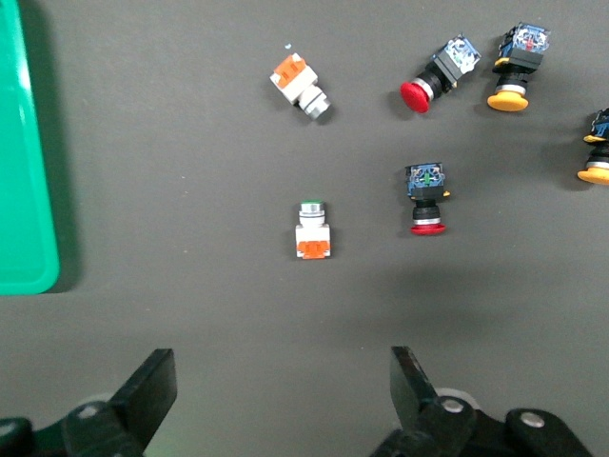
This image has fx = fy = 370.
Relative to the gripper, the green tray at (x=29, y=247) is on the left.
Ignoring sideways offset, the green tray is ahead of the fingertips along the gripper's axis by 26.9 centimetres.
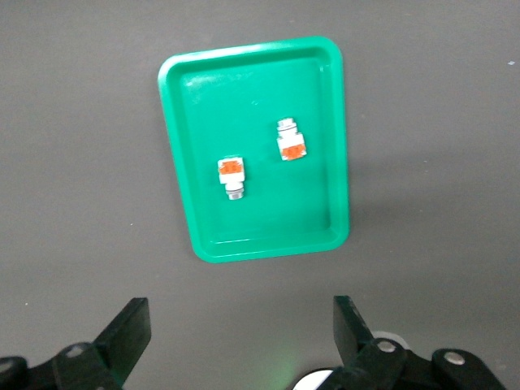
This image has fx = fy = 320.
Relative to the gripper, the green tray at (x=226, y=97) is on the left.
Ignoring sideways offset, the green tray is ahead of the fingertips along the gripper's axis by 33.6 centimetres.
